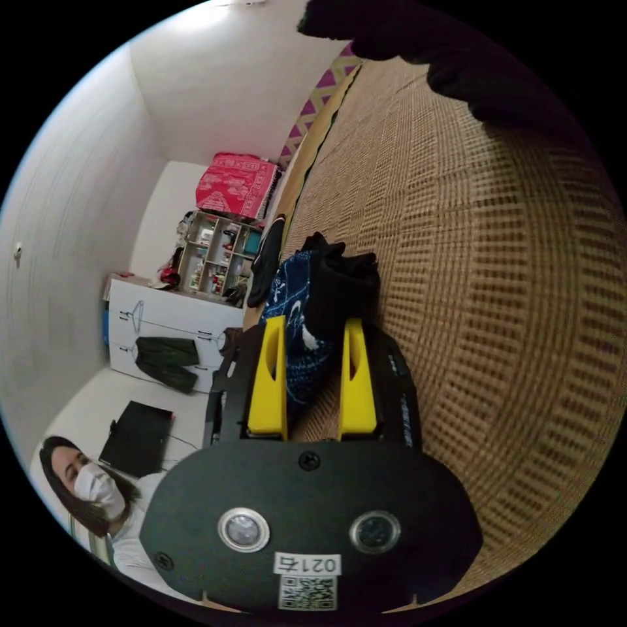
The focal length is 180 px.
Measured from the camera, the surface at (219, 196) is 2.05 meters away.
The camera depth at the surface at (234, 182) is 2.03 meters.
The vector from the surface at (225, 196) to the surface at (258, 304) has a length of 2.32 meters.
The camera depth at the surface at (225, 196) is 2.07 meters.
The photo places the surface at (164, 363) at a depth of 1.94 meters.
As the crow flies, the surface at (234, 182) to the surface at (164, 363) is 2.67 meters.
